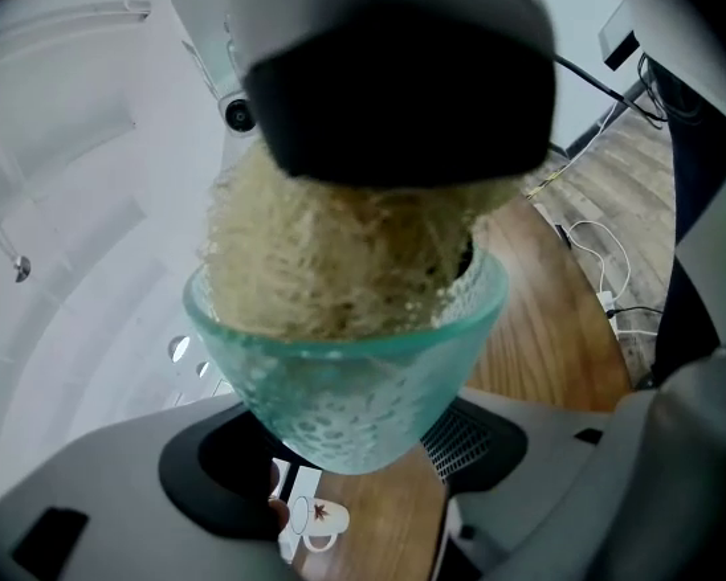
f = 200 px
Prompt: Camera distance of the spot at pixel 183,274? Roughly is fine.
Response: Approximately 106 inches

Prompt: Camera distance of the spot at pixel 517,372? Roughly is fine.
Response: Approximately 9 inches

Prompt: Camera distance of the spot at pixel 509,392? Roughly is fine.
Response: Approximately 9 inches

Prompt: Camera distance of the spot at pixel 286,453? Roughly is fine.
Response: Approximately 18 inches

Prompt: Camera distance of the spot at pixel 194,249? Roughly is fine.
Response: Approximately 88 inches

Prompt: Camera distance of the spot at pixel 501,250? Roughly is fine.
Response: Approximately 14 inches

